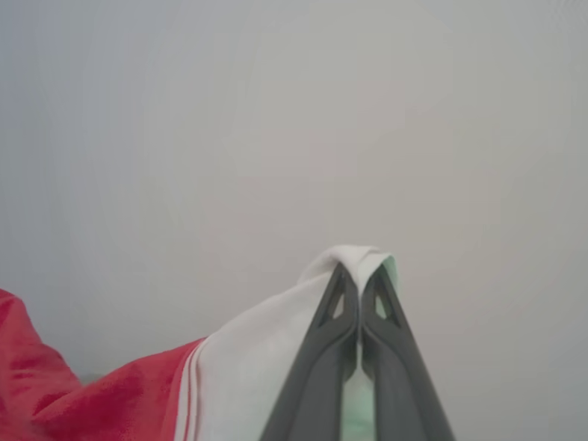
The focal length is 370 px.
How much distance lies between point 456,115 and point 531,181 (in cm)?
11.1

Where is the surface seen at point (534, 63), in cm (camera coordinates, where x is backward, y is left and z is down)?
(-34.2, -24.7, -16.3)

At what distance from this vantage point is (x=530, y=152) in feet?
1.199

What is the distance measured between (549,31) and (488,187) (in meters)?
0.173

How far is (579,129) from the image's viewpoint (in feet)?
1.105

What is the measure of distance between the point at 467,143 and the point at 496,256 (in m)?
0.136

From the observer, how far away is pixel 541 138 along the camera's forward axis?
0.357 metres

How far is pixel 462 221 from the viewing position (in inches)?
16.32

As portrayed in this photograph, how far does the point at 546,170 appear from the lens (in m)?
0.363

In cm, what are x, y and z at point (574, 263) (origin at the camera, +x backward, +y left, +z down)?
(-37.4, -31.5, 5.0)

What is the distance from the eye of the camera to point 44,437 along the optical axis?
21.6cm

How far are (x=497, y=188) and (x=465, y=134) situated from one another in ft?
0.237

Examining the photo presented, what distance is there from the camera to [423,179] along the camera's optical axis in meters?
0.423

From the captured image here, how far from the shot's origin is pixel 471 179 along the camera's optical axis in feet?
1.323

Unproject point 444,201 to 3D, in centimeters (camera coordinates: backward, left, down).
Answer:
(-41.9, -17.8, -2.2)

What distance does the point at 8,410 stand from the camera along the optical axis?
0.729 ft

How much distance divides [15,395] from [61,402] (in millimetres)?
30
